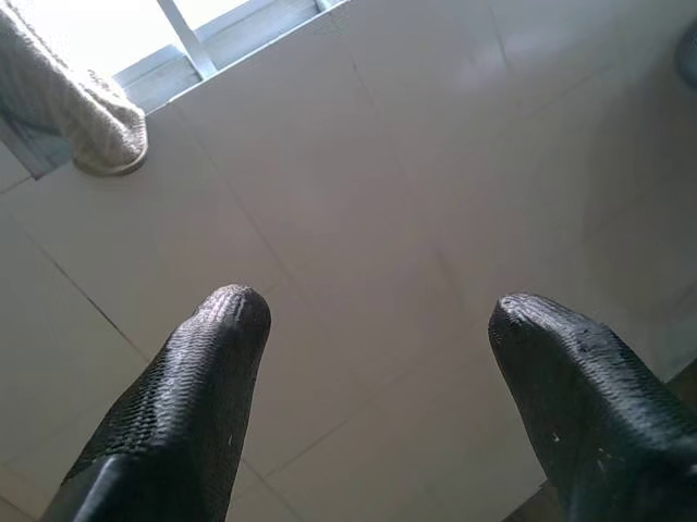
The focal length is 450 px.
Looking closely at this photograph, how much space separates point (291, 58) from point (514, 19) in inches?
11.32

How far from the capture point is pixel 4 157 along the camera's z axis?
0.392m

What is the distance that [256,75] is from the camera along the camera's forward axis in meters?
0.451

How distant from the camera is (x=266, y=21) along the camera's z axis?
1.696 ft

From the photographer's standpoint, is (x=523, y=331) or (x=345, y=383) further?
(x=345, y=383)

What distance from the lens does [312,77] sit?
472 mm

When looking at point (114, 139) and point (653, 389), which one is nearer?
point (653, 389)

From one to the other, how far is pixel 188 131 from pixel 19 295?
0.771 feet

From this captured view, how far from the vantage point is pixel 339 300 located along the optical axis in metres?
0.579

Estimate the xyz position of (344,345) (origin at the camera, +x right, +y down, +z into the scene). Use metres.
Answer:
(-0.011, 0.117, 0.608)

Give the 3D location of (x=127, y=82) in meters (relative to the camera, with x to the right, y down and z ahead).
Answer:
(-0.247, -0.196, 0.484)

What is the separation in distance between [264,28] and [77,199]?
0.283m

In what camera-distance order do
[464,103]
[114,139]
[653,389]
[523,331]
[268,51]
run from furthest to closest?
[464,103]
[268,51]
[114,139]
[523,331]
[653,389]

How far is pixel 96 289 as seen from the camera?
18.19 inches

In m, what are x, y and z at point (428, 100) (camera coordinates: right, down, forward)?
(0.091, -0.192, 0.531)

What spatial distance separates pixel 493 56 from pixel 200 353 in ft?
1.903

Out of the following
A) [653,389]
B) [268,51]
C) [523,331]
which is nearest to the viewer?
[653,389]

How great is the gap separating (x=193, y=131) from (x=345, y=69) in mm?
176

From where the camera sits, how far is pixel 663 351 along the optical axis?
91.8 centimetres

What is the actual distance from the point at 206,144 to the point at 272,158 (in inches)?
2.77

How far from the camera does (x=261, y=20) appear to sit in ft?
1.689

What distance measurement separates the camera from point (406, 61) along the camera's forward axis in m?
0.505

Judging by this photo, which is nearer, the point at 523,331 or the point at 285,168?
the point at 523,331
